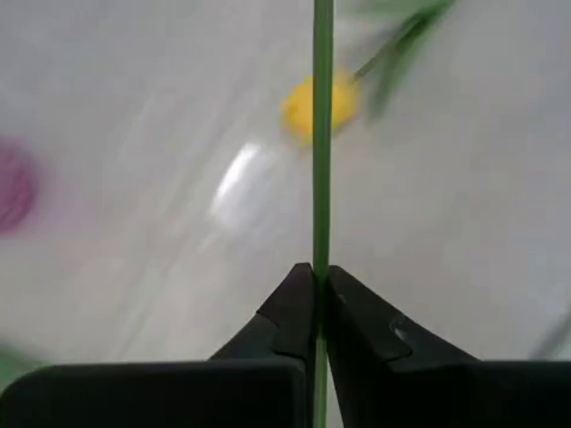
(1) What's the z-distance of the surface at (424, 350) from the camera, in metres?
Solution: ~0.061m
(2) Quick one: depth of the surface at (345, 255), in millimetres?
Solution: ~265mm
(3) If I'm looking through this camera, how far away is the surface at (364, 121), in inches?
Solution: ~10.4in
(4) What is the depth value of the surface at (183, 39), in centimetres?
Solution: ~26.6cm
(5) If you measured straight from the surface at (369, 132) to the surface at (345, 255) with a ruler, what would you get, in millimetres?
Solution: ~86mm
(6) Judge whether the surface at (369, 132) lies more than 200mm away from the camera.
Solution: yes
